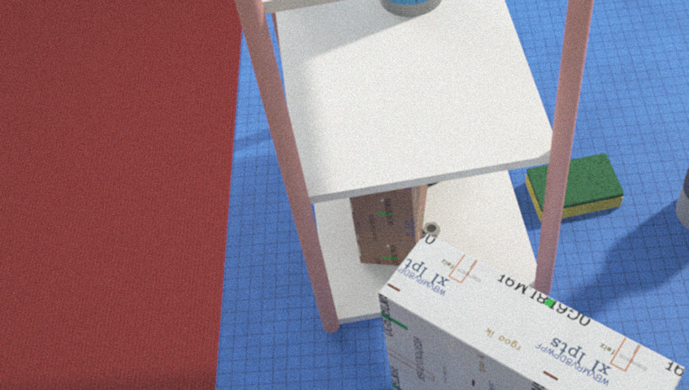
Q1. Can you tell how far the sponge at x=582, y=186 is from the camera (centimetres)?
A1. 93.2 centimetres from the camera.

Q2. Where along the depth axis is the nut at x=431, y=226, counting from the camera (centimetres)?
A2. About 93.4 centimetres.

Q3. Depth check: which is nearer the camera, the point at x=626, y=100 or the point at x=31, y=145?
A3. Should be the point at x=626, y=100.

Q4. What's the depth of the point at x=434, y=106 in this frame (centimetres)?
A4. Looks like 76.5 centimetres.

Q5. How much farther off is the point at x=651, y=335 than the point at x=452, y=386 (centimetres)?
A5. 20.4 centimetres farther.

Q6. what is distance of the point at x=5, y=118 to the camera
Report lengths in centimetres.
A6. Roughly 234.3 centimetres from the viewpoint.

